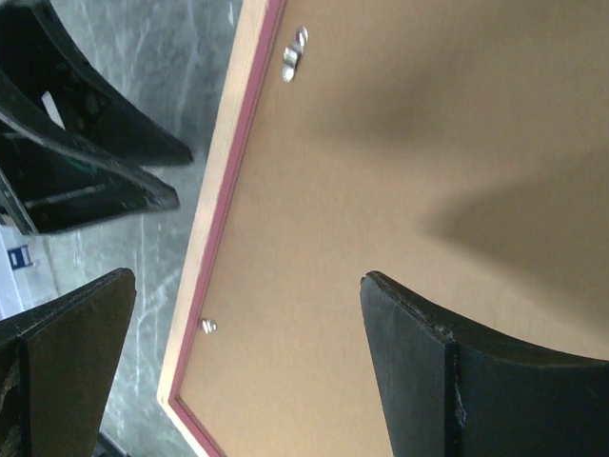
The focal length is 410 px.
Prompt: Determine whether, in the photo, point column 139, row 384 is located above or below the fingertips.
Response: Below

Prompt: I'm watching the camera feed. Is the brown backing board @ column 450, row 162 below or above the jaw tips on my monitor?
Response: Above

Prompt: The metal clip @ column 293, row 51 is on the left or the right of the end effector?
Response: Right

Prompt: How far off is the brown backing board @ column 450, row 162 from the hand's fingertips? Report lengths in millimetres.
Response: Approximately 88 millimeters

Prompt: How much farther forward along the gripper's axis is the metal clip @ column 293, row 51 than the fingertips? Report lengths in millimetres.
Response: Approximately 100 millimeters

